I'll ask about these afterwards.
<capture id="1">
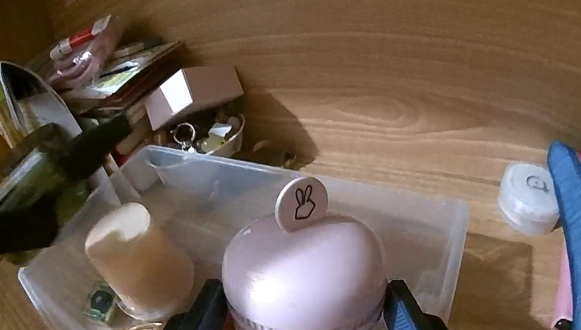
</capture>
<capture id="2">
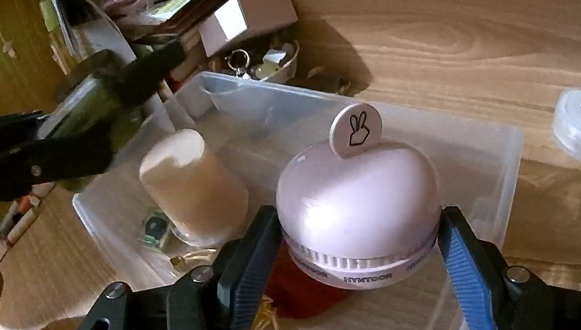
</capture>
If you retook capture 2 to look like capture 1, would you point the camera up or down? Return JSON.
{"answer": "up"}

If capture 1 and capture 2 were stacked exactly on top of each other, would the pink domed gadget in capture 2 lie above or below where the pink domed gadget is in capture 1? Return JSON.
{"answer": "above"}

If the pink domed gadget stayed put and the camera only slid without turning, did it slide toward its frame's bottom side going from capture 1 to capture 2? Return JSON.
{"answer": "yes"}

